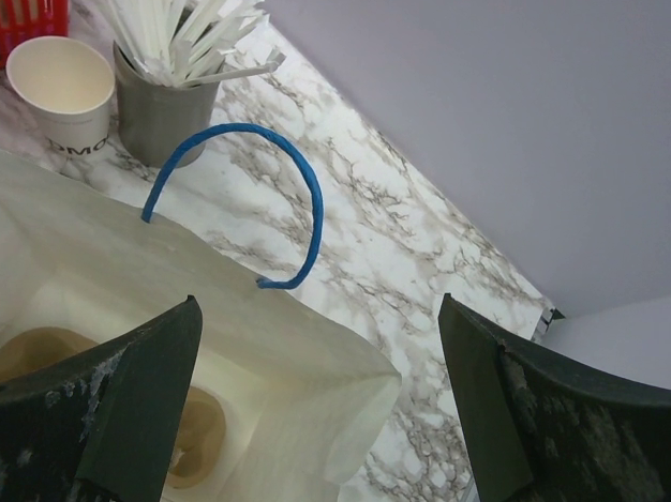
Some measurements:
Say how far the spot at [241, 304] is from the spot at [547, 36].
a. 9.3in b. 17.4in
b
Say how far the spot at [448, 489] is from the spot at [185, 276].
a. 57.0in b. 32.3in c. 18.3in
c
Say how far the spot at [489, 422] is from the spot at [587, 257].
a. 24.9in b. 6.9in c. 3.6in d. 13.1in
a
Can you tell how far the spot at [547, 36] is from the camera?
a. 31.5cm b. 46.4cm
b
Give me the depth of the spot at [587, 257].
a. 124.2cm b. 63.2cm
b
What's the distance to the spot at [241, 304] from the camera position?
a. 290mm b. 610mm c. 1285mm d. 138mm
a
